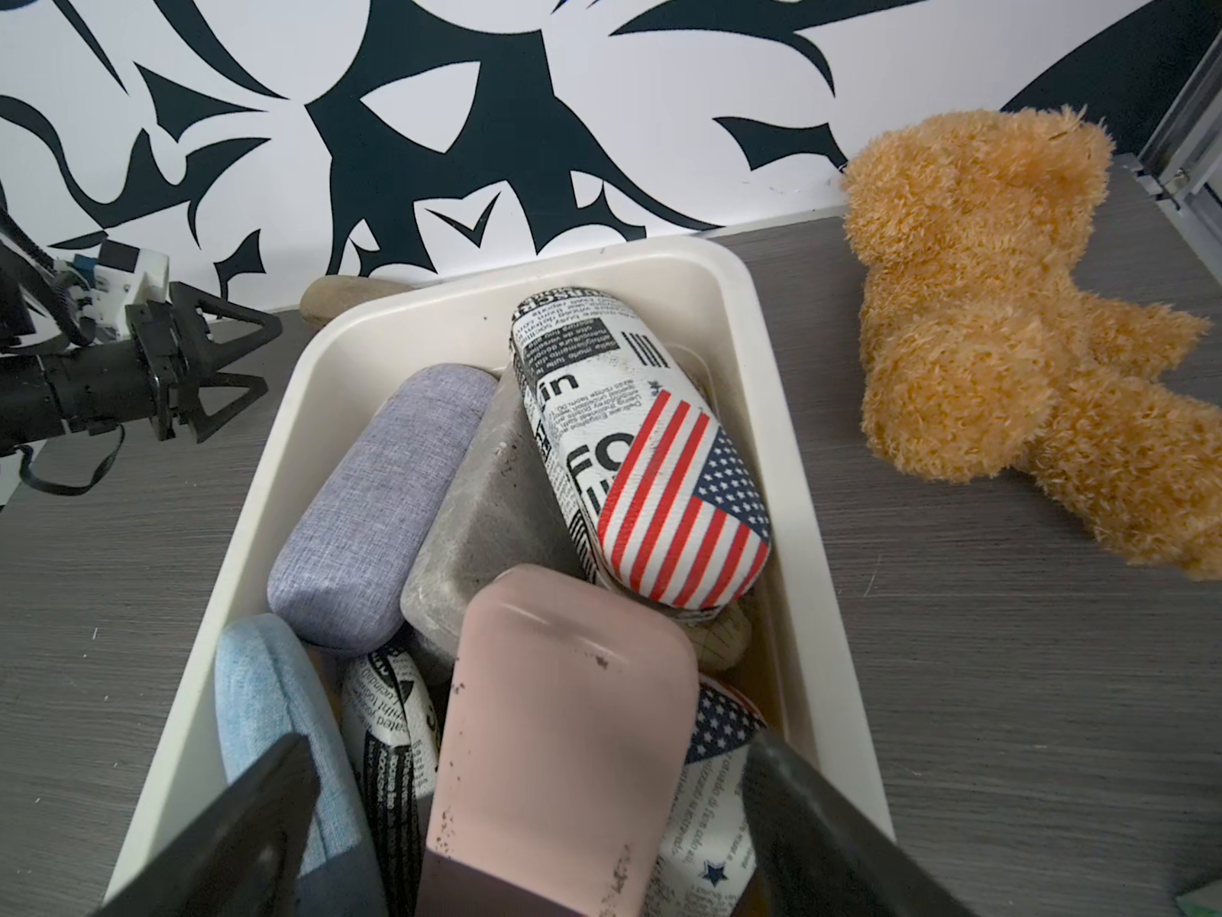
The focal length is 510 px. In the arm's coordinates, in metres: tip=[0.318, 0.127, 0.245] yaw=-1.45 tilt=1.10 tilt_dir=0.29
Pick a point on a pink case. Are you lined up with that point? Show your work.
Pink case: at (568, 659)
Spot straight below the gripper: (600, 784)
Gap right in the image ≈ -0.003 m
Gap up in the image ≈ 0.027 m
Image right, in the arm's axes = (cos(yaw), sin(yaw)) = (cos(-1.45), sin(-1.45)) = (0.121, -0.993)
Image up, in the arm's axes = (-sin(yaw), cos(yaw)) = (0.993, 0.121)
Move = gap right × image right + gap up × image up = -0.003 × (0.121, -0.993) + 0.027 × (0.993, 0.121) = (0.026, 0.006) m
New position = tip + move = (0.318, 0.127) + (0.026, 0.006) = (0.344, 0.133) m
Distance to move = √(0.026² + 0.006²) = 0.027 m
Lined up (within 0.02 m)? 0.027 ≥ 0.02, so no
